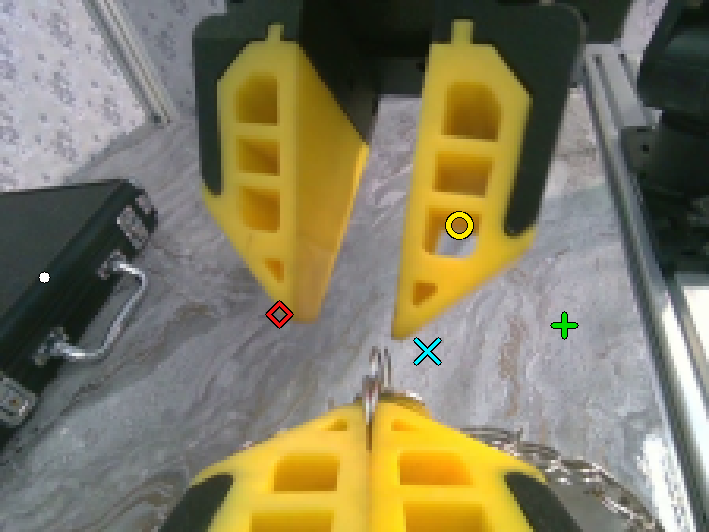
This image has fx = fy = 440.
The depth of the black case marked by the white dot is 35.8 cm.
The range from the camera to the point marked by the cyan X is 30.9 cm.
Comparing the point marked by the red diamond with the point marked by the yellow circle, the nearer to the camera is the point marked by the yellow circle.
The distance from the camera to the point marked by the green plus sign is 30.2 cm.
